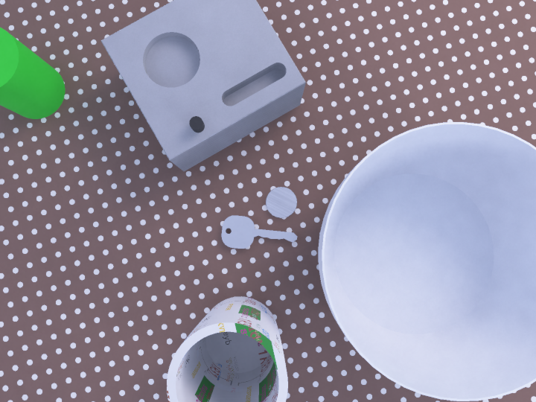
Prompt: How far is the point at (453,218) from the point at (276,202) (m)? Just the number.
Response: 0.124

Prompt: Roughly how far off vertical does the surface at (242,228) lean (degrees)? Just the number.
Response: 90

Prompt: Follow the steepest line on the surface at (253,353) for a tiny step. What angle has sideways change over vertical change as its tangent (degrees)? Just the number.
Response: 90

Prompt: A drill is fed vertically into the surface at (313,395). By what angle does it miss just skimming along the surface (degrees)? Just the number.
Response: 90

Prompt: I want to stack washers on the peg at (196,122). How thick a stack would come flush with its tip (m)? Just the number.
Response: 0.008

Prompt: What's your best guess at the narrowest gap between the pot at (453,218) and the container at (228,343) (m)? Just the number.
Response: 0.032

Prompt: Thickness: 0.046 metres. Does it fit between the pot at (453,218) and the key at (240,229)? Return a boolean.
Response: False

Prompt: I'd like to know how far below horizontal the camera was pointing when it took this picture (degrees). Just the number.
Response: 85

